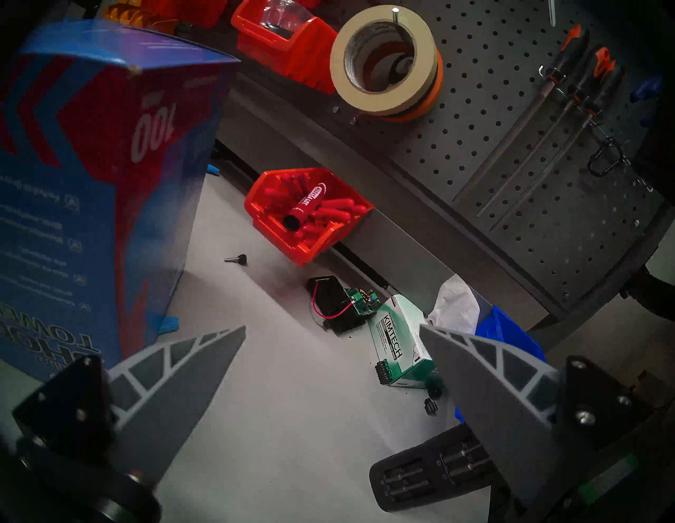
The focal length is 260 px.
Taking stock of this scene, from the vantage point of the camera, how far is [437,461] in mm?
190

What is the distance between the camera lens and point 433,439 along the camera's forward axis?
0.21m

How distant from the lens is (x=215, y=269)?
0.34 metres

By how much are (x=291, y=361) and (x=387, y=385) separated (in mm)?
150

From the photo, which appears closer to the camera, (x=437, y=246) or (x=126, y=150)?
(x=126, y=150)

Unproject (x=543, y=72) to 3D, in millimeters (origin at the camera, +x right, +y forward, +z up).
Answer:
(275, 260, 245)

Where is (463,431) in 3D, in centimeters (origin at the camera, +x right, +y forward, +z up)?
(10.6, 18.6, -14.0)

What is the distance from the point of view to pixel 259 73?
42.4 cm

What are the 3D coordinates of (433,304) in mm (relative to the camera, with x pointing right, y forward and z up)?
(157, 394, -70)

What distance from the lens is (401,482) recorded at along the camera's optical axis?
0.688 feet

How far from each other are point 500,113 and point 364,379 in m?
0.40

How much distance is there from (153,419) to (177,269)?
22.8 centimetres

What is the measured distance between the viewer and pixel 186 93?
9.7 cm

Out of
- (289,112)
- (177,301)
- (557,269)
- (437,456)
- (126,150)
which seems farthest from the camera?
(289,112)

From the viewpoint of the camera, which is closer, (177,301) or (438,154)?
(177,301)

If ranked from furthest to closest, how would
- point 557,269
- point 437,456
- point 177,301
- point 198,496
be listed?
point 557,269 > point 177,301 > point 437,456 > point 198,496

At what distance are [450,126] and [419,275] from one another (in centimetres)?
21.9

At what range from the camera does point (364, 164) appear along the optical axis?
40.5 cm

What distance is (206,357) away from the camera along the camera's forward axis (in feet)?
0.26

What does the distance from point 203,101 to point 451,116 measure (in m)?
0.33

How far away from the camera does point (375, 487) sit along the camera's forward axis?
231 millimetres

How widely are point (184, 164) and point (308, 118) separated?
0.33 meters

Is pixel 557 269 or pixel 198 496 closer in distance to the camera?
pixel 198 496
